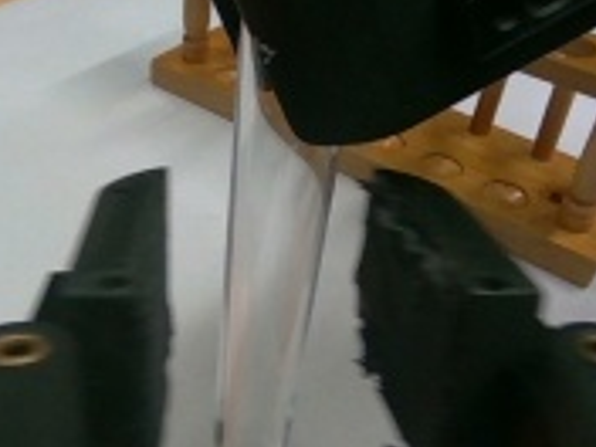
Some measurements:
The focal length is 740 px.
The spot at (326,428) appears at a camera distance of 24.4 centimeters.
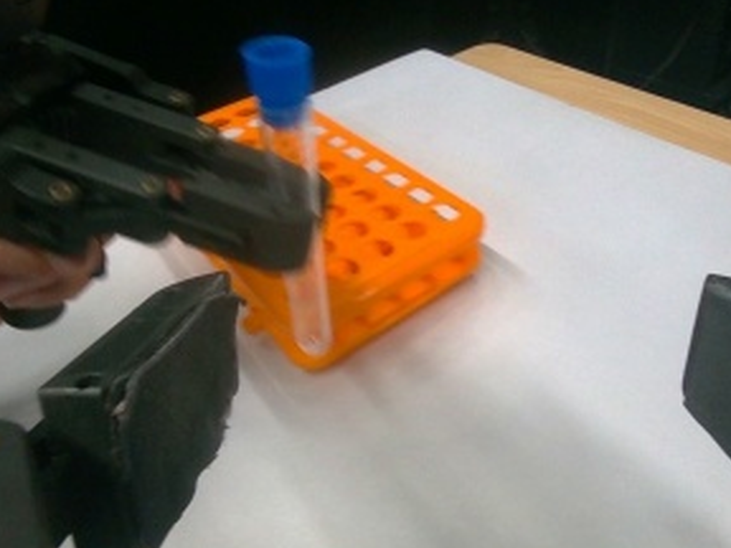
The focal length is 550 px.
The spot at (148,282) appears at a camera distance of 36.5 centimeters.
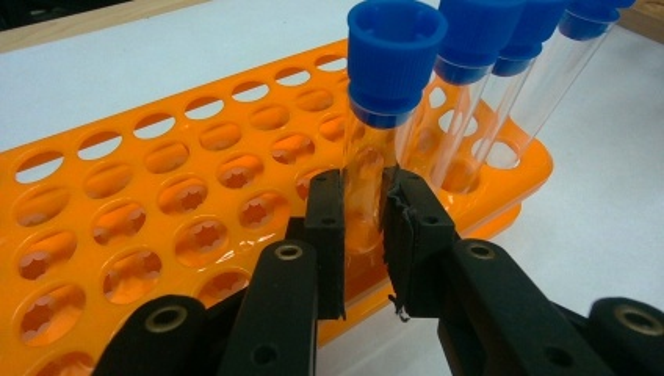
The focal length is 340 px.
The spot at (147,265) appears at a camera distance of 11.2 centimeters.
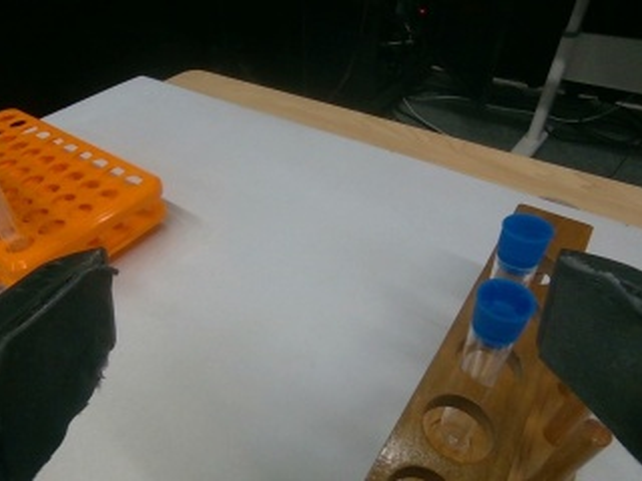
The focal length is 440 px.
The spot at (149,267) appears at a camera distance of 31.7 centimeters.
